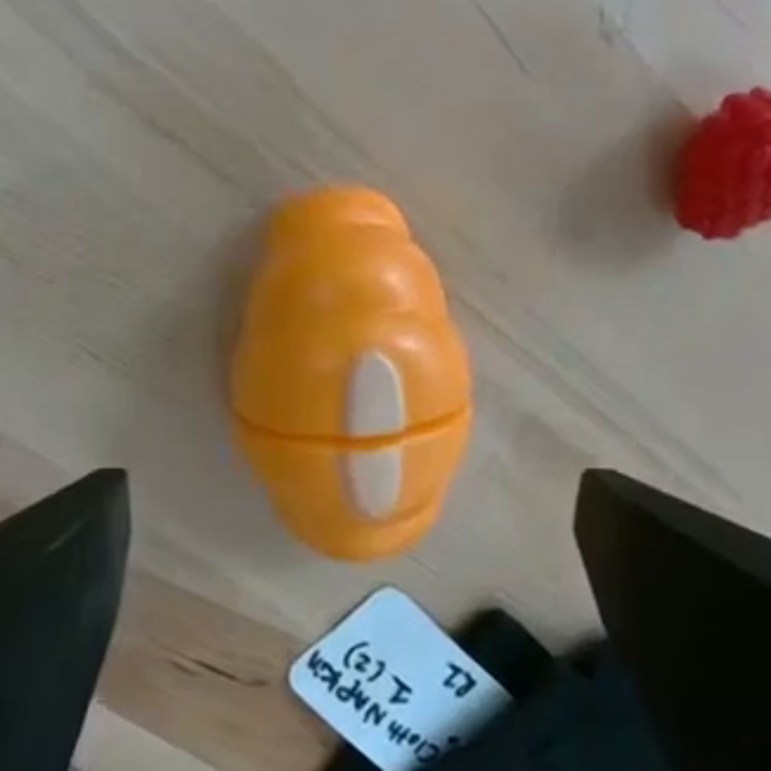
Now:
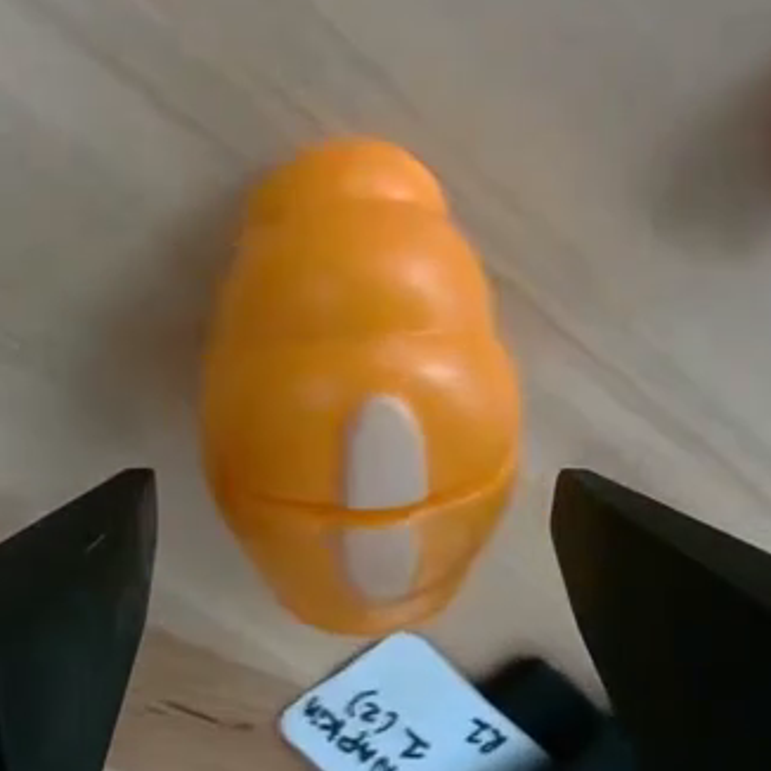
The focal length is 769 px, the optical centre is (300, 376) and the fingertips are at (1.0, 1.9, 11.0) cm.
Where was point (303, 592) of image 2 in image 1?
[315, 518]
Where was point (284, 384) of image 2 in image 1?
[305, 347]
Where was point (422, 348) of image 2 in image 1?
[399, 323]
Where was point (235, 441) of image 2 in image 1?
[262, 399]
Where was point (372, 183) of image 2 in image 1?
[358, 213]
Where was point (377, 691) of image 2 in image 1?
[368, 643]
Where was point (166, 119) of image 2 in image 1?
[208, 175]
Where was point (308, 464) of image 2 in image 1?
[319, 407]
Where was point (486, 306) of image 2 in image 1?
[441, 297]
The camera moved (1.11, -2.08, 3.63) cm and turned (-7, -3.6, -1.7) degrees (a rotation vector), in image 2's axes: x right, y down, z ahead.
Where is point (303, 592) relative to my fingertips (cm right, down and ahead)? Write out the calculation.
In image 1: (315, 518)
Lens distortion: small
Corrected for the turn = (315, 518) rotated by (7, 3.6, 1.7) degrees = (360, 424)
Parallax in y = 424 − 592 = -168 px
Pixels from centre = 424 − 376 = 48 px
Depth = (focal length × move down − pixels from centre × move ahead) ÷ parallax = (769 × (-2.08) − 48 × 3.63) ÷ (-168) = (-1599.52 − 174.24) ÷ (-168) = -1773.76 ÷ (-168) = 10.6 cm
Right of the camera = (x − centre x) × depth ÷ focal length = (303 − 300) × 10.6 ÷ 769 = 0.0 cm
Down from the camera = (y − centre y) × depth ÷ focal length = (592 − 376) × 10.6 ÷ 769 = 3.0 cm
From the fingertips = (right, down, depth) − fingertips = (0.0, 3.0, 10.6) − (1.0, 1.9, 11.0) = (-1.0, 1.1, -0.4) cm
Would the fingertips close on that exact spot? yes
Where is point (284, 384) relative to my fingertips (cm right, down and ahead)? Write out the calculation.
In image 1: (305, 347)
Lens distortion: small
Corrected for the turn = (305, 347) rotated by (7, 3.6, 1.7) degrees = (356, 253)
Parallax in y = 253 − 384 = -131 px
Pixels from centre = 253 − 376 = -123 px
Depth = (focal length × move down − pixels from centre × move ahead) ÷ parallax = (769 × (-2.08) − (-123) × 3.63) ÷ (-131) = (-1599.52 − (-446.49)) ÷ (-131) = -1153.03 ÷ (-131) = 8.8 cm
Right of the camera = (x − centre x) × depth ÷ focal length = (284 − 300) × 8.8 ÷ 769 = -0.2 cm
Down from the camera = (y − centre y) × depth ÷ focal length = (384 − 376) × 8.8 ÷ 769 = 0.1 cm
From the fingertips = (right, down, depth) − fingertips = (-0.2, 0.1, 8.8) − (1.0, 1.9, 11.0) = (-1.2, -1.8, -2.2) cm
Would the fingertips close on that exact spot? no
